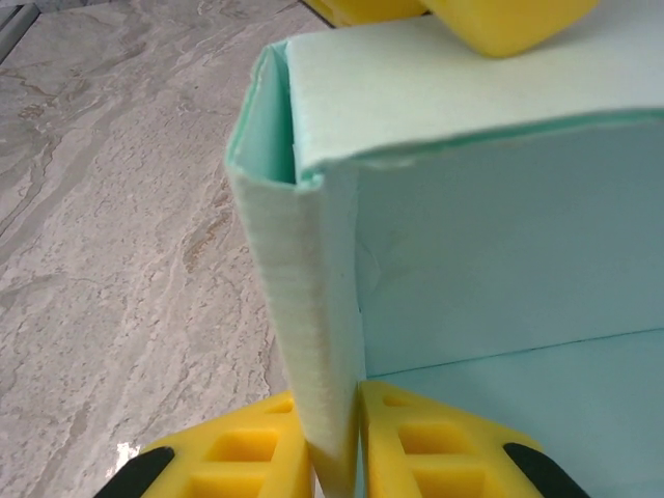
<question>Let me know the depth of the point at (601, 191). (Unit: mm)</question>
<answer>69 mm.</answer>
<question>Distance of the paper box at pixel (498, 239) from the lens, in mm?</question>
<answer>76 mm.</answer>
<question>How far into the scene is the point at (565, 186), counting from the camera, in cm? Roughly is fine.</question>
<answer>7 cm.</answer>
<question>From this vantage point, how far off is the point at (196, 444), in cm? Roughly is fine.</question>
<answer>7 cm.</answer>
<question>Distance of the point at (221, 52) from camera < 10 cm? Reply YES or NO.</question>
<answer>NO.</answer>
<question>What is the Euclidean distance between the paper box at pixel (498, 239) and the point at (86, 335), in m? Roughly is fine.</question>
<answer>0.15 m.</answer>
